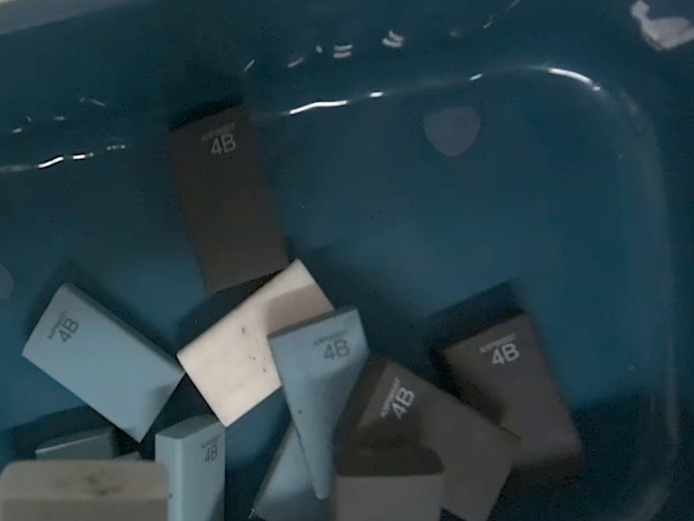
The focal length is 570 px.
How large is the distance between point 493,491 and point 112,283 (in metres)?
0.119

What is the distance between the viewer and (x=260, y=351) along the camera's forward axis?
16.1 centimetres

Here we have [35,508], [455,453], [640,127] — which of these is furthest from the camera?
[640,127]

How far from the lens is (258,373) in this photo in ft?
0.529

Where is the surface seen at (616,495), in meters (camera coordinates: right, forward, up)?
(0.074, 0.187, -0.065)

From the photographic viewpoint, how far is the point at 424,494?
14.1cm

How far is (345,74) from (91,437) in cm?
12.2

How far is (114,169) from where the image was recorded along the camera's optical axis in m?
0.159

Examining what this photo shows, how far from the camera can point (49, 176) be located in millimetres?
156

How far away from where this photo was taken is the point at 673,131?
171mm

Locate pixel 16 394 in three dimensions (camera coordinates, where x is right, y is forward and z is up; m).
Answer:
(-0.104, 0.157, -0.039)

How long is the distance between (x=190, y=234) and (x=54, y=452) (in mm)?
76

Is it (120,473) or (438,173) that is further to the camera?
(438,173)

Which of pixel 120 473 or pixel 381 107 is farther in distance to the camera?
pixel 381 107

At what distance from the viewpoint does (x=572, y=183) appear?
0.179m

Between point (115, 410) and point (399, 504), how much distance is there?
0.082 m

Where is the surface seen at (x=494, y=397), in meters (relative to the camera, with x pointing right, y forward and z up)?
(0.038, 0.171, -0.036)

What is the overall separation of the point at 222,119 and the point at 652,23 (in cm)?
9.9

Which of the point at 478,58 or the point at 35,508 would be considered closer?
the point at 35,508

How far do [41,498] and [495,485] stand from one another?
0.396ft

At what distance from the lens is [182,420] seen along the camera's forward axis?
0.165 m

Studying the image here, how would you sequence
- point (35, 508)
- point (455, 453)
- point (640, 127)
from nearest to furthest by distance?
1. point (35, 508)
2. point (455, 453)
3. point (640, 127)

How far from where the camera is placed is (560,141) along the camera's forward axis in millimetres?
177
